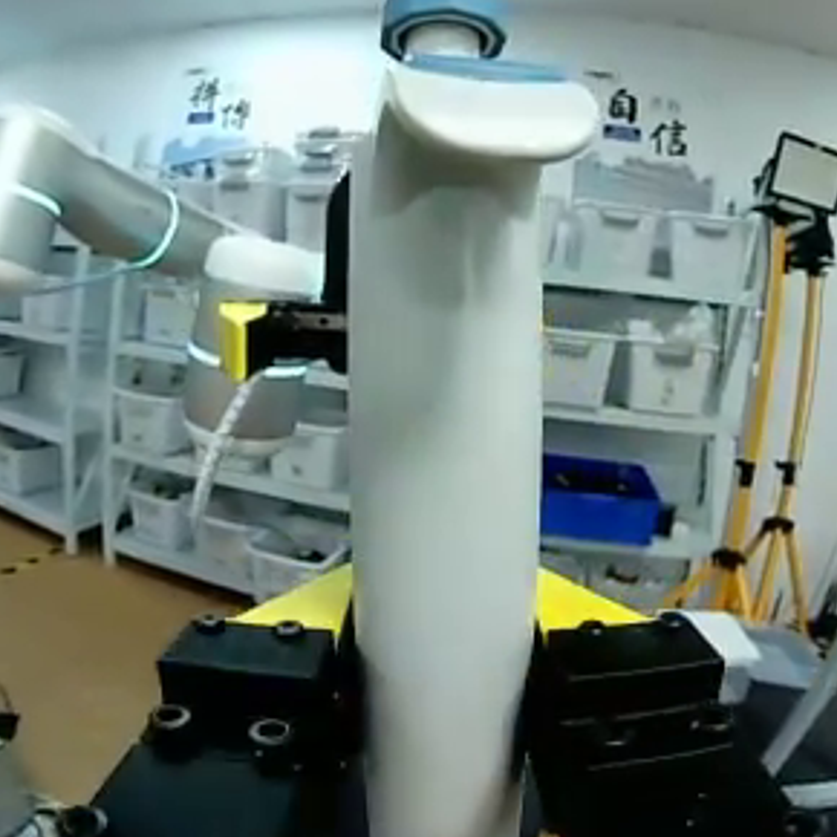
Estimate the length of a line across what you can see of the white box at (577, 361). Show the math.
Real size ≈ 22.3 cm
Edges: (573, 406), (581, 334)
Size in the image = √((581 - 573)² + (406 - 334)²) = 72 px
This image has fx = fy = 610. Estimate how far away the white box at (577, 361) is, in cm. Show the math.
Distance = focal length · real size / size in the image = 610 · 22.3 / 72 = 188.9 cm
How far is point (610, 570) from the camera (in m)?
2.131
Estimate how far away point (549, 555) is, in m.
2.191
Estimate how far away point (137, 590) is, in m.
2.040
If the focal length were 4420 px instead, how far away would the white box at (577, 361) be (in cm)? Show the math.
Distance = focal length · real size / size in the image = 4420 · 22.3 / 72 = 1369.0 cm
